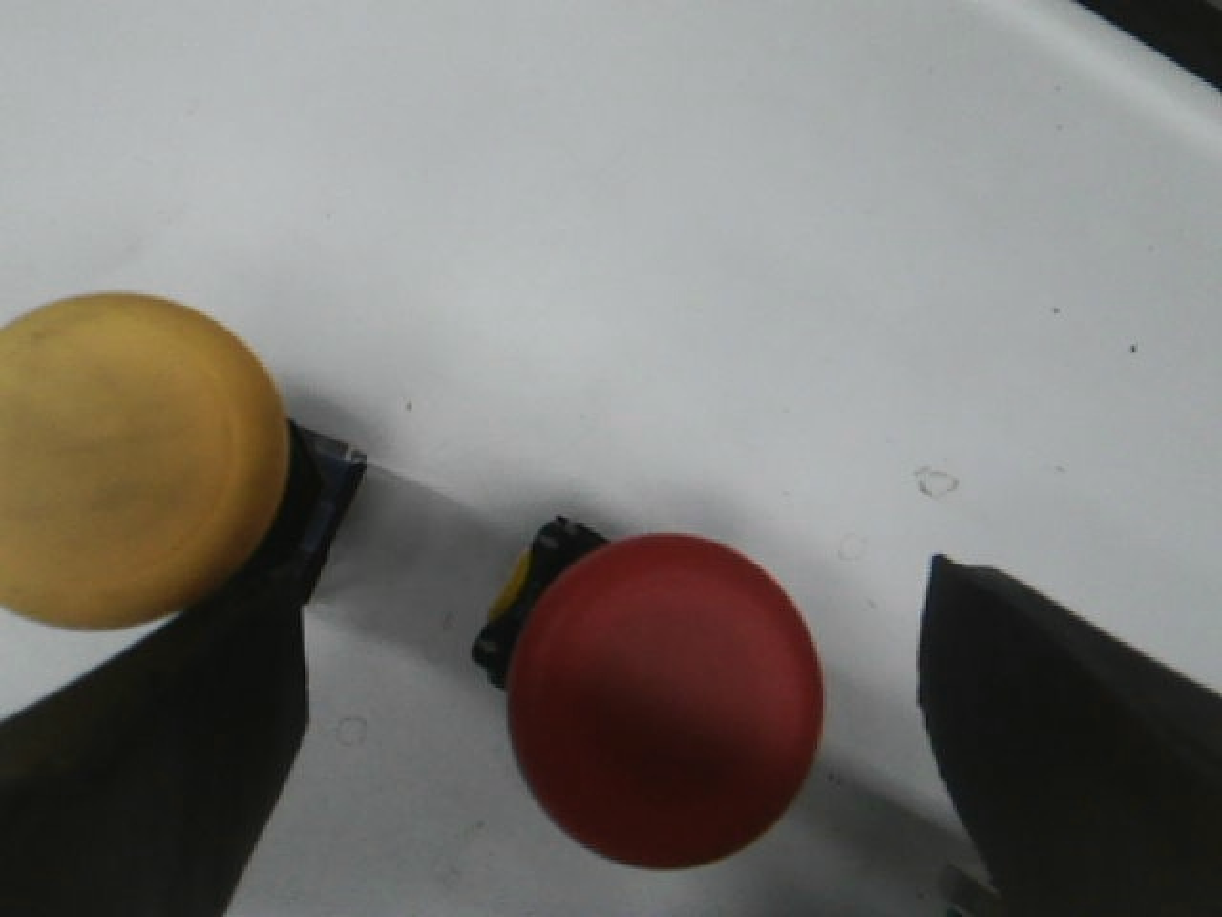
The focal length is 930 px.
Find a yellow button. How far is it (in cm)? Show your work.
Position in the image: (142, 419)
Edge pixels: (144, 297), (144, 619)
Size in the image = 619 - 297 = 322 px
Physical size: about 3.8 cm
Depth = focal length * physical size / size in the image = 930 * 3.8 / 322 = 11.0 cm
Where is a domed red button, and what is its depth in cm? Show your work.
Position in the image: (669, 686)
Edge pixels: (665, 535), (665, 866)
Size in the image = 866 - 535 = 331 px
Physical size: about 3.8 cm
Depth = focal length * physical size / size in the image = 930 * 3.8 / 331 = 10.7 cm
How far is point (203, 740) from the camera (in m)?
0.081
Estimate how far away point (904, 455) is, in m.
0.201
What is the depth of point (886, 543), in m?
0.198
